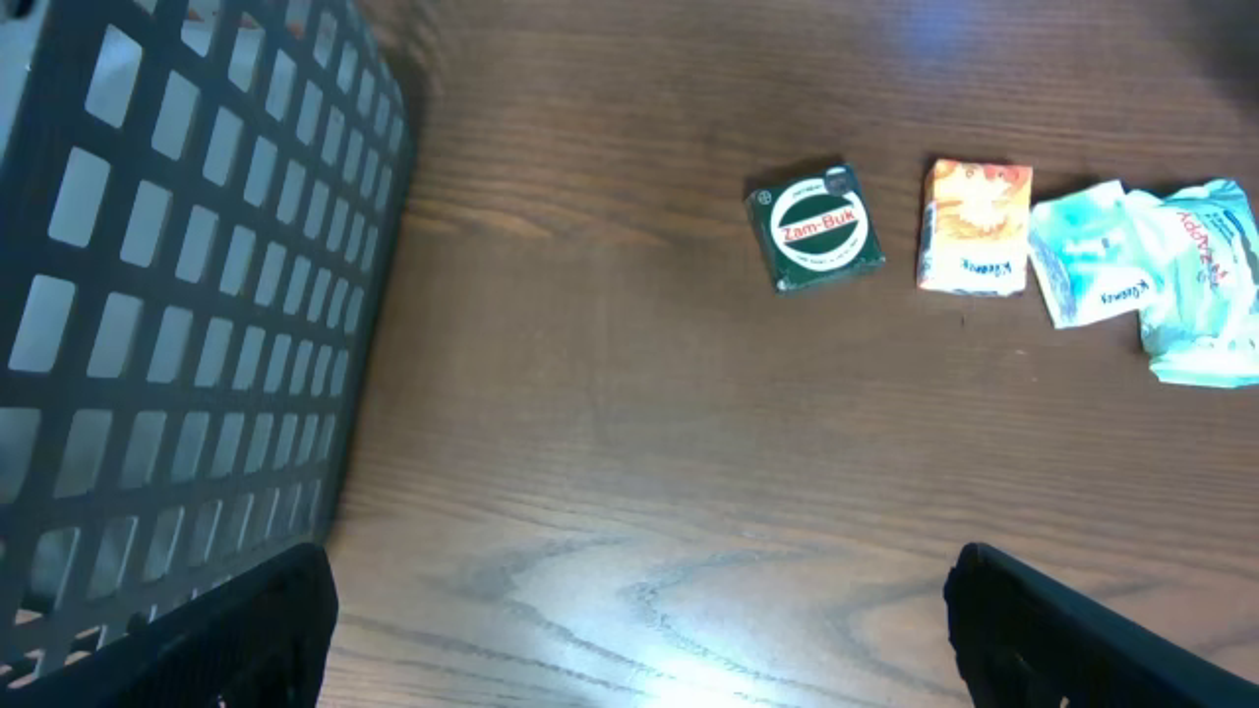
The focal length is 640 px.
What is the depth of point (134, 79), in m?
0.178
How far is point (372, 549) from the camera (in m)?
0.391
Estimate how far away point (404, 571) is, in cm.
38.8
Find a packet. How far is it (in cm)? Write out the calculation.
Location: (972, 258)
Edge pixels: (970, 294), (982, 163)
Apparent span = sqrt((982 - 970)^2 + (294 - 163)^2) = 132 px
Actual span ≈ 7.8 cm
Distance = focal length * actual span / apparent span = 640 * 7.8 / 132 = 37.8 cm
